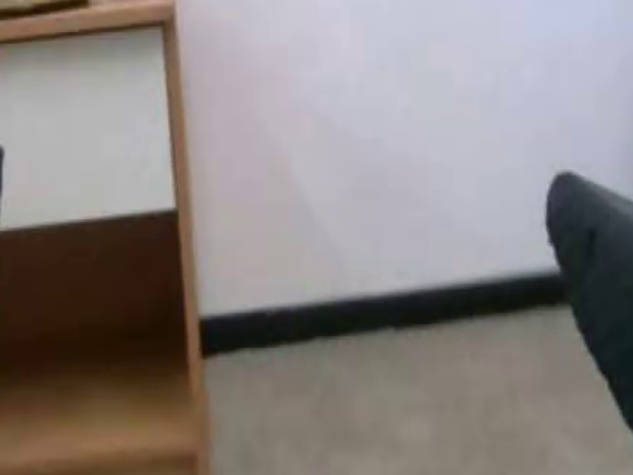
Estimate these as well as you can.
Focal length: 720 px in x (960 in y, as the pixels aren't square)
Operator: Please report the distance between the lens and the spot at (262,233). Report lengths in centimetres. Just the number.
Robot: 111.8
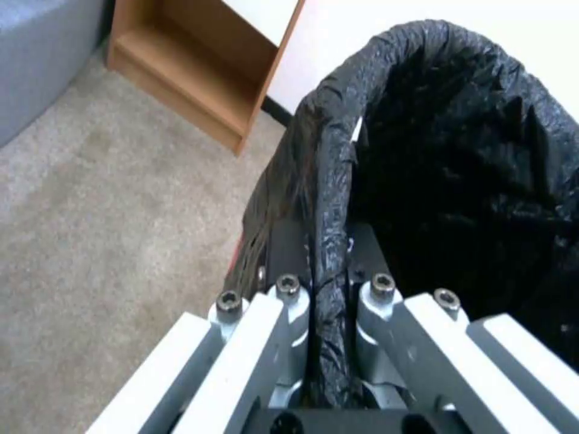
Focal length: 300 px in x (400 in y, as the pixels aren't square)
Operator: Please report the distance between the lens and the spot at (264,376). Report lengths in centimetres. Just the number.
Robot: 7.0
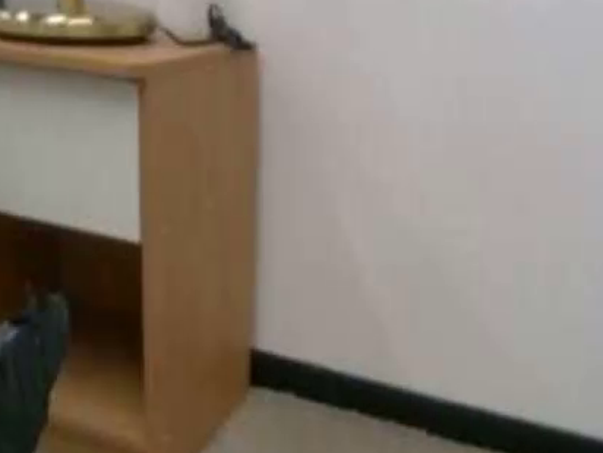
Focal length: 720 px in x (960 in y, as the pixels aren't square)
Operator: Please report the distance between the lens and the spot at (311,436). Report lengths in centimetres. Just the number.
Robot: 110.1
